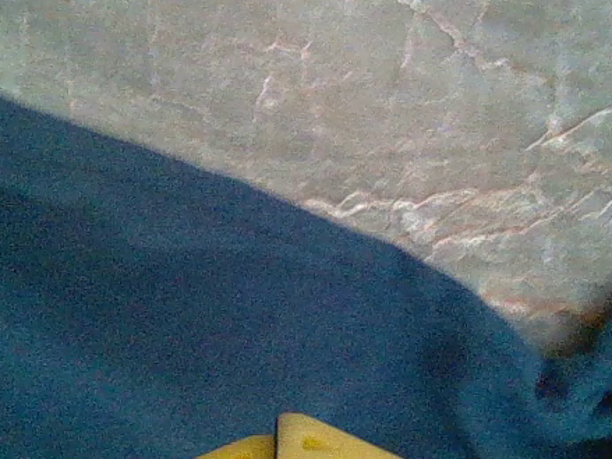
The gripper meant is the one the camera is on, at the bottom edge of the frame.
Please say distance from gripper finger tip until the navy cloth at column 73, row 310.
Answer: 0.053 m
